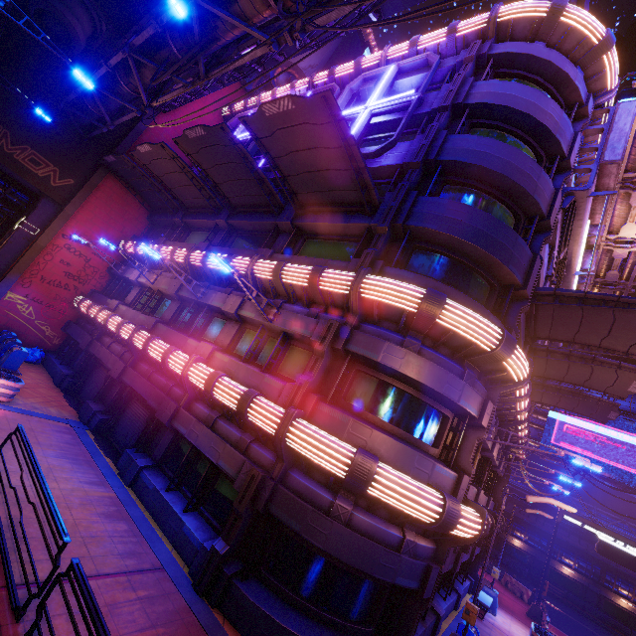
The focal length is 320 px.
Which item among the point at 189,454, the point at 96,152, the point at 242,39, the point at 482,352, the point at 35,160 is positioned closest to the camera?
the point at 482,352

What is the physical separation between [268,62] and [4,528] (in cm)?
1932

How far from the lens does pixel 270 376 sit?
10.5 m

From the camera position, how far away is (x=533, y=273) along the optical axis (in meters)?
10.8

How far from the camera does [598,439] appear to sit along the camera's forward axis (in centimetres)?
2372

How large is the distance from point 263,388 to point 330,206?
297 inches

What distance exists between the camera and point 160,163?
1683 cm

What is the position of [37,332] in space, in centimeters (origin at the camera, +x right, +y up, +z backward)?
(-1760, -90, -1994)

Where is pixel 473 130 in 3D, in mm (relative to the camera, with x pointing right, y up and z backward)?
(6121, 7372, -12516)

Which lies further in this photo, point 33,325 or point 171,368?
point 33,325

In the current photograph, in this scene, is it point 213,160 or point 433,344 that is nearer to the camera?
point 433,344

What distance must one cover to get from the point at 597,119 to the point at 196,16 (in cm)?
1725

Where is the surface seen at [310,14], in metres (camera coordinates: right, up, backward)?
(-0.15, 6.29, -6.59)

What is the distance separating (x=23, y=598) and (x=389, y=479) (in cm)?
710

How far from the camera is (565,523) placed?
39.8 metres

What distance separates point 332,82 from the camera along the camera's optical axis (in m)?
18.9

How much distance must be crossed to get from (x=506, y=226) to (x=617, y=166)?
599 cm

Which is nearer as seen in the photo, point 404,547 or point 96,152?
point 404,547

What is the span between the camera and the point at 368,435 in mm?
8266

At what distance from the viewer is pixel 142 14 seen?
16312 millimetres

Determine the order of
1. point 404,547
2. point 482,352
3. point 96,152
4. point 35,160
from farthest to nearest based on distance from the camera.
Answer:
point 96,152
point 35,160
point 482,352
point 404,547

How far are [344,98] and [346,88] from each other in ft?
1.95

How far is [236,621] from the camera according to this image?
7.30 metres
